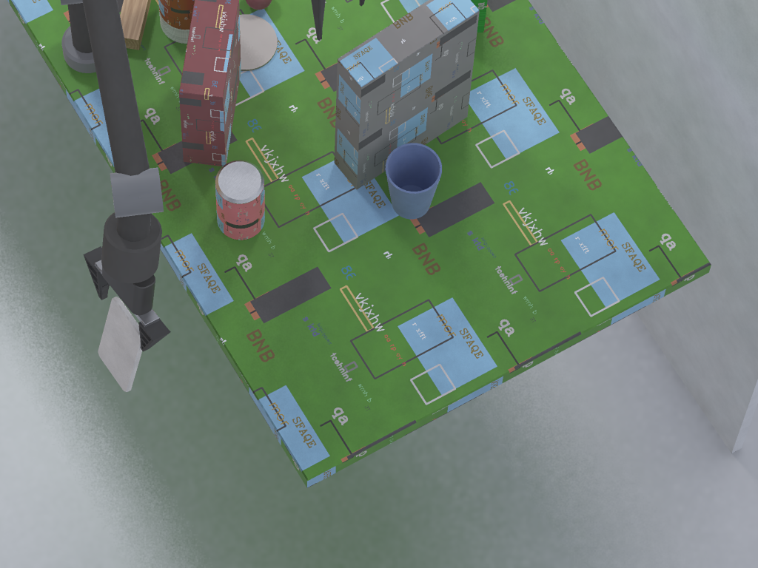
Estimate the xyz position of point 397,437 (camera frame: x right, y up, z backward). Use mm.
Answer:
(24, -207, -4189)

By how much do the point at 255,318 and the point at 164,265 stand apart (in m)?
1.043

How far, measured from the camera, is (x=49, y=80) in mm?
5401

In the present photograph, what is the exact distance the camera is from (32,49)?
5.426 meters

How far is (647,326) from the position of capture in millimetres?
5226

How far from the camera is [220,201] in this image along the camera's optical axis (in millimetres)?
4202

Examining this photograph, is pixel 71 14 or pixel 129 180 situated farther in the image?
pixel 71 14

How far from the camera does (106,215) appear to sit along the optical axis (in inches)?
208.46

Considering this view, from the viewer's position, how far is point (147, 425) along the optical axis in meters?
5.135

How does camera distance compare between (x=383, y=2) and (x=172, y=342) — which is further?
(x=172, y=342)

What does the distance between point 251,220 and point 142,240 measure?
432 millimetres

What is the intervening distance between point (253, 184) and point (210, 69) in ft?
0.541

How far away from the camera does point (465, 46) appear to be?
416.7 cm

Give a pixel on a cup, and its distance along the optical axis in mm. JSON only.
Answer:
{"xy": [412, 179], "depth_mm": 4312}

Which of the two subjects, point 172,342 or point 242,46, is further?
point 172,342

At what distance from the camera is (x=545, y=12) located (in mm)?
4941

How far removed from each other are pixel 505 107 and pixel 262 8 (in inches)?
14.81

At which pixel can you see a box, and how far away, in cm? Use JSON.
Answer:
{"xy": [210, 81], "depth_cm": 415.6}

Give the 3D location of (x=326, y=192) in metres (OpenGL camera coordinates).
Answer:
(-0.073, 0.127, -4.320)
